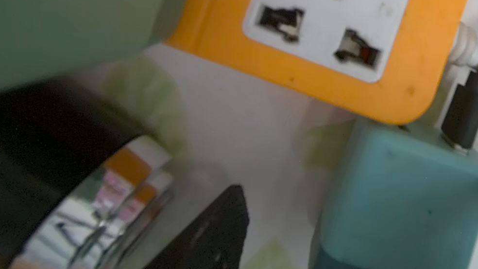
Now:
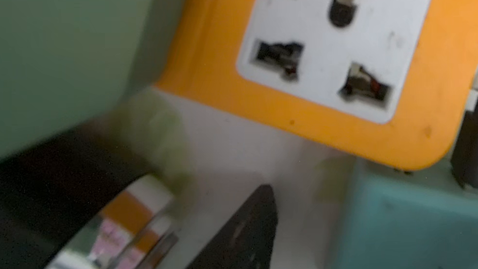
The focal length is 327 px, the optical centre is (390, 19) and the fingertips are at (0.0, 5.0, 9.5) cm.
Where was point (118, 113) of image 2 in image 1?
[115, 78]
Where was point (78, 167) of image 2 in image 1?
[79, 123]
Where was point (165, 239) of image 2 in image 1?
[163, 194]
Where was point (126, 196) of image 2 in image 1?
[127, 151]
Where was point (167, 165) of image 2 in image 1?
[162, 130]
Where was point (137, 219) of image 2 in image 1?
[138, 173]
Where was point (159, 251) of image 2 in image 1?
[157, 204]
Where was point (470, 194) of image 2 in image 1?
[459, 153]
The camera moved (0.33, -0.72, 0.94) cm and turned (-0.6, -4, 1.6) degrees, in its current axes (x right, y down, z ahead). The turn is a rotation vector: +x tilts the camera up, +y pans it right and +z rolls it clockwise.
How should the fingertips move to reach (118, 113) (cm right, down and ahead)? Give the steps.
Match in image 1: (115, 78)
Lens distortion: small
Corrected for the turn = (115, 78) rotated by (0.6, 4, -1.6) degrees = (154, 78)
Shift in x = 154 - 118 = 36 px
Pixels from centre = 154 - 390 = -236 px
Depth = (focal length * move right - pixels from centre * move ahead) / shift = (327 * 0.33 - (-236) * 0.94) / 36 = (107.91 - (-221.84)) / 36 = 329.75 / 36 = 9.2 cm
Right of the camera = (x - centre x) * depth / focal length = (118 - 390) * 9.2 / 327 = -7.7 cm
Down from the camera = (y - centre y) * depth / focal length = (113 - 19) * 9.2 / 327 = 2.6 cm
Offset = (right, down, depth) - fingertips = (-7.7, 2.6, 9.2) - (0.0, 5.0, 9.5) = (-7.7, -2.4, -0.3) cm
Between the fingers? no
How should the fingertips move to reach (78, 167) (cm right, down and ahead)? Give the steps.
Match in image 1: (79, 123)
Lens distortion: small
Corrected for the turn = (79, 123) rotated by (0.6, 4, -1.6) degrees = (123, 121)
Shift in y = 121 - 167 = -46 px
Pixels from centre = 121 - 19 = 102 px
Depth = (focal length * move down - pixels from centre * move ahead) / shift = (327 * (-0.72) - 102 * 0.94) / (-46) = (-235.44 - 95.88) / (-46) = -331.32 / (-46) = 7.2 cm
Right of the camera: about -6.9 cm
Down from the camera: about 3.1 cm
Offset = (right, down, depth) - fingertips = (-6.9, 3.1, 7.2) - (0.0, 5.0, 9.5) = (-6.9, -1.9, -2.3) cm
Between the fingers? no
